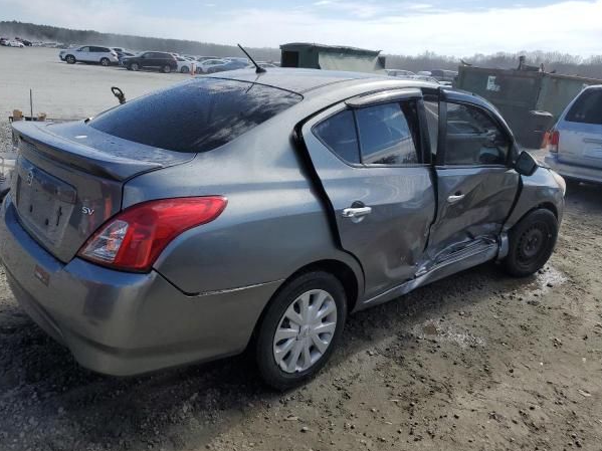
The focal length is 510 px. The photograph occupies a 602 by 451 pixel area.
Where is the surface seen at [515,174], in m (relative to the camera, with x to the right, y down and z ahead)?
(1.69, -0.41, 4.03)

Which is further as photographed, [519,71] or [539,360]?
[519,71]

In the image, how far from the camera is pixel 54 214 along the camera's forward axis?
2.33m

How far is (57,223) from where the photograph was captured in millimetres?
2289

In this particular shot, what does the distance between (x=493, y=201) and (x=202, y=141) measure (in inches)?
96.3

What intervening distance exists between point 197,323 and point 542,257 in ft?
11.7

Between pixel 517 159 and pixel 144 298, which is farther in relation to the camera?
pixel 517 159

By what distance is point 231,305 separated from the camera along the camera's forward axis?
2306 mm

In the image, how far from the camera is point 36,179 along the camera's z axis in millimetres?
2489

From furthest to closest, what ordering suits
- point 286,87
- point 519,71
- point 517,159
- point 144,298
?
point 519,71 → point 517,159 → point 286,87 → point 144,298

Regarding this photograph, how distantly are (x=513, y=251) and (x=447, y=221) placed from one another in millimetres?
1220

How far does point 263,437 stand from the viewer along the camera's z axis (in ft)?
8.07

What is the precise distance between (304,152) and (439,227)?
4.27 ft

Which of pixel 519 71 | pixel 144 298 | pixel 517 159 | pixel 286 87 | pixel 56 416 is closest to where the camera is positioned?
pixel 144 298

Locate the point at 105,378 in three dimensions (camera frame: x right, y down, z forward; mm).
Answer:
(-1051, 819, 2718)

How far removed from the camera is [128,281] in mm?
2026

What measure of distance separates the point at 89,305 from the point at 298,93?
1.54 meters

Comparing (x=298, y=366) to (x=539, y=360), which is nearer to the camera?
(x=298, y=366)

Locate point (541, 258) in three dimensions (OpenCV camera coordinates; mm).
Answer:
(2179, 301, 4638)

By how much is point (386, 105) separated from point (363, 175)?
1.79 ft

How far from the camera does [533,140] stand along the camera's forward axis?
12761 millimetres

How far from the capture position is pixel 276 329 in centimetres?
257

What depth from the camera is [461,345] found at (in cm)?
345
